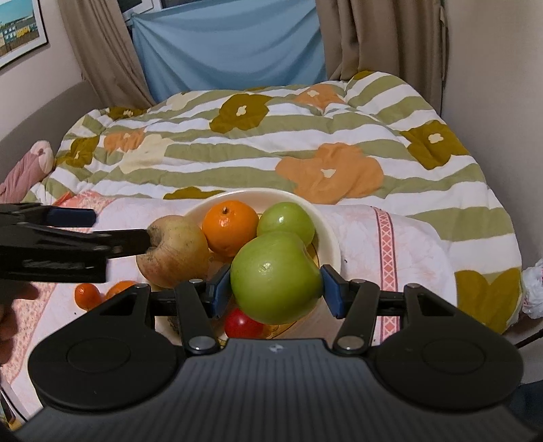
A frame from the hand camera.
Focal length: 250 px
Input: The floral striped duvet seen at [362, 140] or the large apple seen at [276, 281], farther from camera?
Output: floral striped duvet
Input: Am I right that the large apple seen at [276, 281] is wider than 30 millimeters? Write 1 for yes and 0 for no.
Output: 1
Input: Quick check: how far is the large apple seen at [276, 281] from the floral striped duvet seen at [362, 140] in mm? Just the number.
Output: 662
